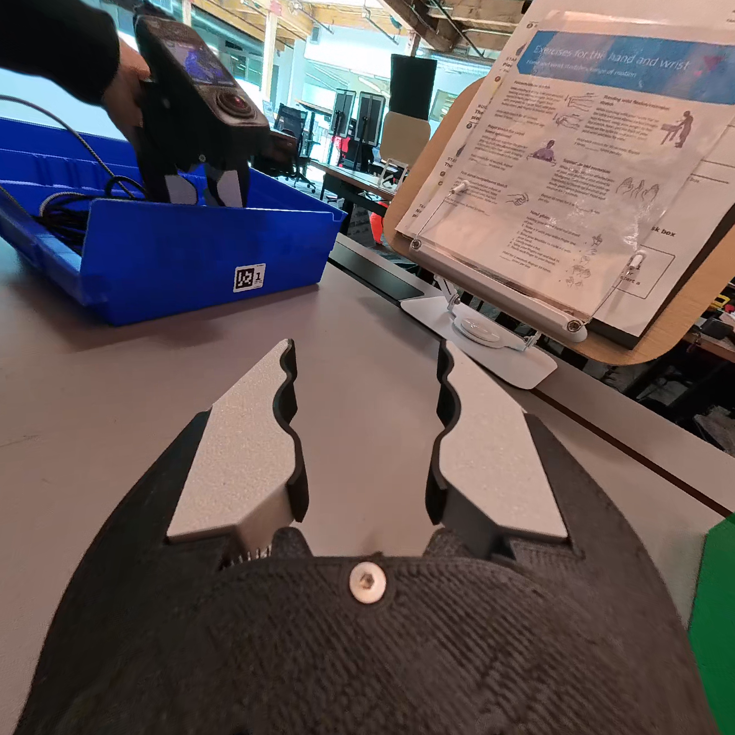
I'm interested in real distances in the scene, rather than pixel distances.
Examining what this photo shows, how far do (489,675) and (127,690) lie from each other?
1.84 inches

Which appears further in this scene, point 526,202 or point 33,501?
point 526,202

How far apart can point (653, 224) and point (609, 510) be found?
356 mm

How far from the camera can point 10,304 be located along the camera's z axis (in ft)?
0.791

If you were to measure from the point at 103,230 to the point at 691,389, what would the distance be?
211.9cm

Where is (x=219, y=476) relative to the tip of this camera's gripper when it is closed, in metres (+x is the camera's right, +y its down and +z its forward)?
(-0.034, 0.039, -0.082)

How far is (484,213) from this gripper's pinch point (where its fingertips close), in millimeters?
290

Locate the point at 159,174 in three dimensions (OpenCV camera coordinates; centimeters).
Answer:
(-18.1, -16.8, 26.8)

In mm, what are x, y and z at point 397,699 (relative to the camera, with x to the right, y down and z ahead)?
(4, 42, 39)

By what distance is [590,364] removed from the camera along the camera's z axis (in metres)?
2.489

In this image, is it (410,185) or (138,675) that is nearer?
(138,675)

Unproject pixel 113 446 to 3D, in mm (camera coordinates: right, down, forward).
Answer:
(-148, 46, 179)

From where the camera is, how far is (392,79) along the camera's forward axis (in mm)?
1632

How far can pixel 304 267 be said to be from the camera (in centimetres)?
40.6

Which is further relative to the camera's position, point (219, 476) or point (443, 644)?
point (219, 476)

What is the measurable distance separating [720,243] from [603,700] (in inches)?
15.62

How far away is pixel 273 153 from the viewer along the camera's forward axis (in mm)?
3189

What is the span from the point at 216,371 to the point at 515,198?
0.357m

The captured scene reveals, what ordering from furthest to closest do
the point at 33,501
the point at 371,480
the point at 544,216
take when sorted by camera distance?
the point at 544,216 > the point at 371,480 > the point at 33,501

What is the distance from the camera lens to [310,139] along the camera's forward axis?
4569 millimetres

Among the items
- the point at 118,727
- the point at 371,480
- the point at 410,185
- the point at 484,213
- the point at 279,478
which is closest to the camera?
the point at 118,727

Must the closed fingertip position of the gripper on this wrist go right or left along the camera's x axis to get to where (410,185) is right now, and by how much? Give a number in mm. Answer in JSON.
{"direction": "right", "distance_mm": 56}

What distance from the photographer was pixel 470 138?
371 mm

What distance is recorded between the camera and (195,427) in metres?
0.084

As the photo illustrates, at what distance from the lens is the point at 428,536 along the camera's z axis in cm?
19.4

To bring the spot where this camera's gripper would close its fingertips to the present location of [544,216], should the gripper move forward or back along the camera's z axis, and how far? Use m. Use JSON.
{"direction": "forward", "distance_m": 0.176}

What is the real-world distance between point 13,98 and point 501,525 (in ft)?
1.812
